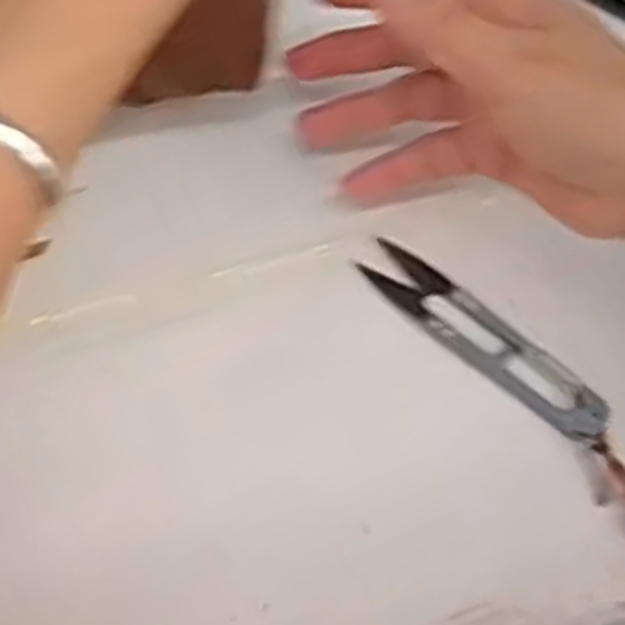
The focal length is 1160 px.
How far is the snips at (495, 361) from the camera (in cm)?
41.9
